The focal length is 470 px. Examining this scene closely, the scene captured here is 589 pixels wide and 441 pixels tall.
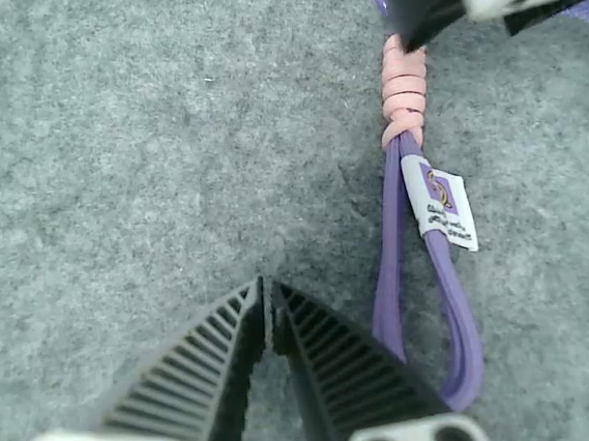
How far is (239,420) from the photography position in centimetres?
9.6

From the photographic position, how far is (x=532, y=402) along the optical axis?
150 millimetres

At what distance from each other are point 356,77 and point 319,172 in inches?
1.66

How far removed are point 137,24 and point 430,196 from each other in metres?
0.127

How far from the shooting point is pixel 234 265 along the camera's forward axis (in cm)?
15.7

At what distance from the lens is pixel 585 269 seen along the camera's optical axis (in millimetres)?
163

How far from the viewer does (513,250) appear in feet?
0.537

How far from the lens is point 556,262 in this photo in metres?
0.164

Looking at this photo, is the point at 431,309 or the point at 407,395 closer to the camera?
the point at 407,395

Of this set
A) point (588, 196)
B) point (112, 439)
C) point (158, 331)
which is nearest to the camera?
point (112, 439)

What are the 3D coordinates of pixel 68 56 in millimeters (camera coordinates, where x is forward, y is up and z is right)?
(174, 60, -83)

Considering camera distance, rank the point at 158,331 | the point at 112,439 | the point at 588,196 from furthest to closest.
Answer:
the point at 588,196
the point at 158,331
the point at 112,439

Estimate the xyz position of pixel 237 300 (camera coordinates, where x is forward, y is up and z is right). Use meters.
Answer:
(0.117, -0.020, -0.014)

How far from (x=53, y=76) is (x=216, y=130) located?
63mm

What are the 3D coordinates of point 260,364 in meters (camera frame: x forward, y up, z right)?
(0.149, -0.046, -0.011)

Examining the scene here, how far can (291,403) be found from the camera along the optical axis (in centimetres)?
14.7

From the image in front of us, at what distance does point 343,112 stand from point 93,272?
104 millimetres

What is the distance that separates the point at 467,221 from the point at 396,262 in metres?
0.032

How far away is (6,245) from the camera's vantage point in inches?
6.07

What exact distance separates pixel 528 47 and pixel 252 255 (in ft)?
0.456

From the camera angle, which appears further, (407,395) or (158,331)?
(158,331)

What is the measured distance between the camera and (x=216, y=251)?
158 millimetres
